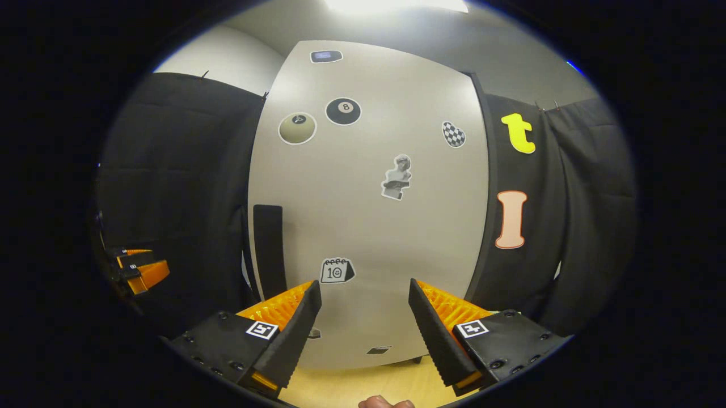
[request] If I'm looking through this camera, how far away is the spot at pixel (315, 207)?
[reply] Approx. 20.5 cm.
[request] Estimate depth: the spot at pixel (387, 204).
[reply] Approx. 22.4 cm.
[request] Looking at this photo, what's the depth of the spot at pixel (309, 317)?
[reply] Approx. 10.7 cm.
[request] Depth-wise, which is further back, the spot at pixel (342, 181) or the spot at pixel (484, 149)?
[reply] The spot at pixel (484, 149).
[request] Give me the range from the camera to the spot at pixel (404, 161).
[reply] Approx. 22.7 cm.
[request] Looking at this photo, what's the depth of the spot at pixel (473, 137)?
[reply] Approx. 24.7 cm.
[request] How distant is the spot at pixel (473, 137) from the spot at pixel (387, 204)?
[reply] Approx. 20.7 cm.
